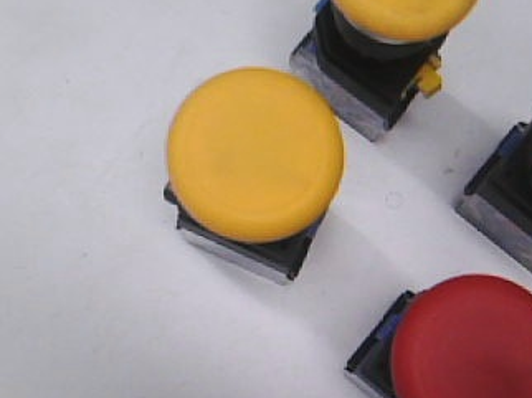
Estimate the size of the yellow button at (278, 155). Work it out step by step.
True size ~ 3.7 cm
Endpoints: (167, 155), (342, 155)
Apparent size = 342 - 167 = 175 px
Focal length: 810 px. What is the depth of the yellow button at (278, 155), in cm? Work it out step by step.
Depth = focal length * true size / apparent size = 810 * 3.7 / 175 = 17.1 cm
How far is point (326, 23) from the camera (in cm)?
21.8
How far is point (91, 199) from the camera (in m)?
0.24
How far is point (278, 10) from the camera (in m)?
0.26
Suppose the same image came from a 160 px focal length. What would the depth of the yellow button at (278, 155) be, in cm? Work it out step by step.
Depth = focal length * true size / apparent size = 160 * 3.7 / 175 = 3.4 cm
